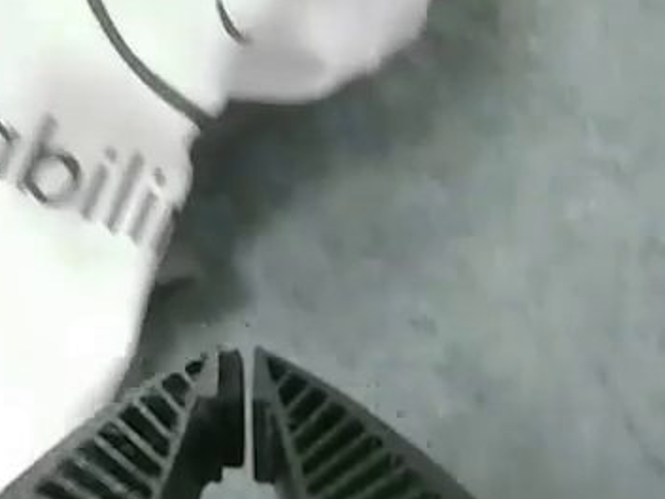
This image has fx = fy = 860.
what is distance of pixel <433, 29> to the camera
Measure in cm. 26.7 cm or so.
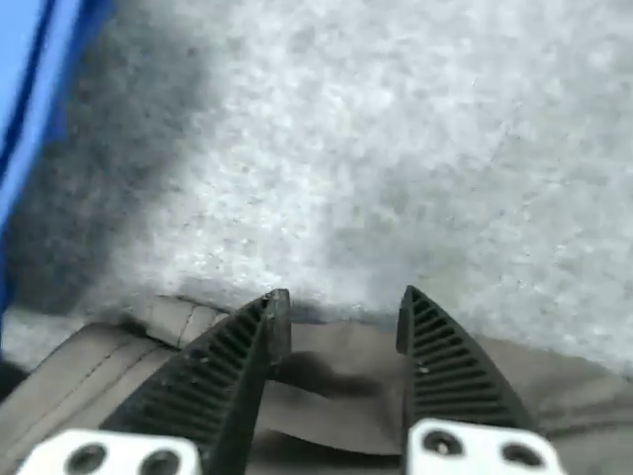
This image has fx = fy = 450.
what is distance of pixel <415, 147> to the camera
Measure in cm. 12.5 cm or so.
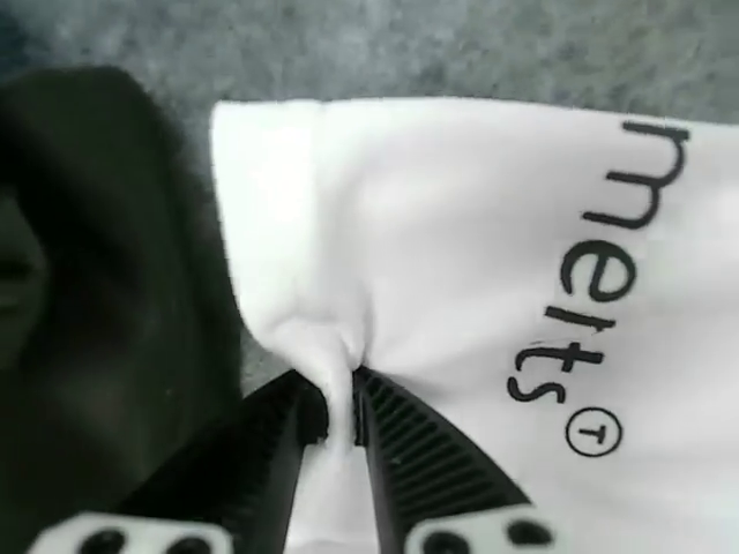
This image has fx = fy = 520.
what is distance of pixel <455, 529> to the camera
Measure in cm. 7.3 cm or so.
